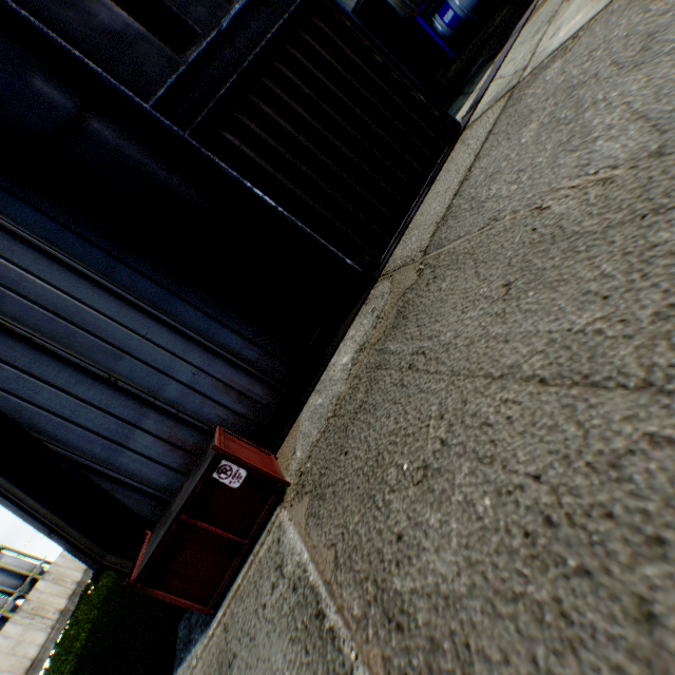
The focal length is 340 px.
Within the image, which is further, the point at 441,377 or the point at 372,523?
the point at 441,377

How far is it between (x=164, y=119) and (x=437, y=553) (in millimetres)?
7316

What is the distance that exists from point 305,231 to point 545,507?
237 inches

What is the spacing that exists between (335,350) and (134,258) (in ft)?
12.8

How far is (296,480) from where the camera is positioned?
4766 millimetres

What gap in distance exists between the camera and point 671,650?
1.24 metres

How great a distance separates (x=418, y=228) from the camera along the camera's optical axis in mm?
6715

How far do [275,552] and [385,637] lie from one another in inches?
88.5

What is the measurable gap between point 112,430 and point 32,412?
1124 millimetres

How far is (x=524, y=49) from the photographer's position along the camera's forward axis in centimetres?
767

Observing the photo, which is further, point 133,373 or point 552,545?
point 133,373

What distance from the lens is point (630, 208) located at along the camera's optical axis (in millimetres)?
2555

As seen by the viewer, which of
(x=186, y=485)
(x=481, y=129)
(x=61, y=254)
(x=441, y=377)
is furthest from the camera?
(x=481, y=129)

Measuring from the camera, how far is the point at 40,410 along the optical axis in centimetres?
524

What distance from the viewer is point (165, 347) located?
19.3 feet

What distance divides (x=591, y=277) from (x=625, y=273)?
9.1 inches

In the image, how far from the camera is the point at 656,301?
1997 millimetres

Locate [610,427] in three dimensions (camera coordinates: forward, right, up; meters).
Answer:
(1.82, 1.47, -0.49)

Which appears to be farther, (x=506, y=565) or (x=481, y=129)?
(x=481, y=129)

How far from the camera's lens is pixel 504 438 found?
2.33m

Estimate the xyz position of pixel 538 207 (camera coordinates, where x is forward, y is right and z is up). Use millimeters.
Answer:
(3592, 2138, 1386)

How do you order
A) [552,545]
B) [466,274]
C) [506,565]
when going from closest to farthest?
[552,545]
[506,565]
[466,274]

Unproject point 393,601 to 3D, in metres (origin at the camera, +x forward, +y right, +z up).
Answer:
(2.33, 0.39, -1.82)
